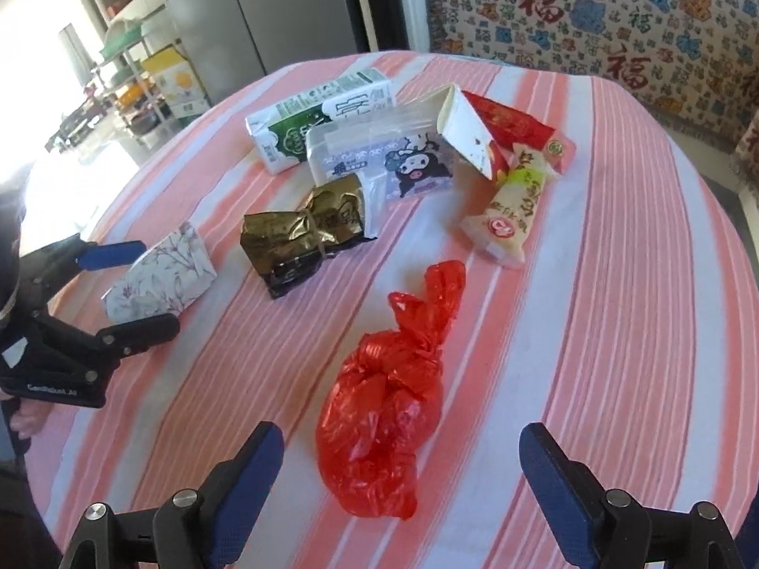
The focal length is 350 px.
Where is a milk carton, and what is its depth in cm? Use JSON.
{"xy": [318, 116], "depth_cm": 22.1}
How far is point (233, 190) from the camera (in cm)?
25.0
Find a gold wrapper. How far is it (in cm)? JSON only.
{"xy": [306, 231], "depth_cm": 17.2}
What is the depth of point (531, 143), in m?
0.207
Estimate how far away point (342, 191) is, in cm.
16.5
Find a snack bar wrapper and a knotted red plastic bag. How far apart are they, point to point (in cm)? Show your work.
Snack bar wrapper: at (508, 209), depth ≈ 17.3 cm
Knotted red plastic bag: at (385, 411), depth ≈ 12.8 cm
Offset in the image plane ≈ 11.6 cm
Depth offset = 17.3 - 12.8 = 4.5 cm
Straight-line distance = √(offset in the image plane² + depth offset²) = √(11.6² + 4.5²) = 12.4 cm
